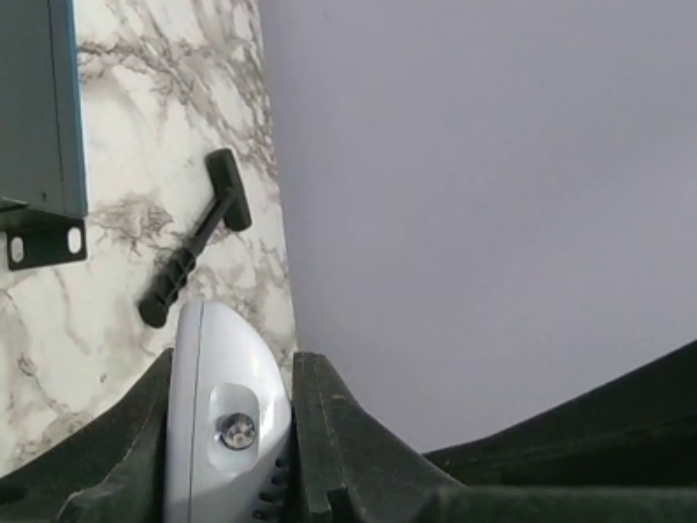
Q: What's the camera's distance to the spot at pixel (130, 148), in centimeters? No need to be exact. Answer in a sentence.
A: The spot at pixel (130, 148) appears at a camera distance of 45cm.
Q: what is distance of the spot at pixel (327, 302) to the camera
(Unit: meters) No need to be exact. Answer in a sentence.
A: The range from the camera to the spot at pixel (327, 302) is 0.81m.
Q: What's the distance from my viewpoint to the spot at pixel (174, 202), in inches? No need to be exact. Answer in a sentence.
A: From where the picture was taken, the spot at pixel (174, 202) is about 20in away.
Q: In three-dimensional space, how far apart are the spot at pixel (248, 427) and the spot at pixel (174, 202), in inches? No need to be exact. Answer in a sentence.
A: The spot at pixel (248, 427) and the spot at pixel (174, 202) are 17in apart.
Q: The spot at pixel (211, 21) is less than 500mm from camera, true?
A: No.
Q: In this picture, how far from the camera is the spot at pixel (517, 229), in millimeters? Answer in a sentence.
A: From the viewpoint of this photo, the spot at pixel (517, 229) is 775mm away.
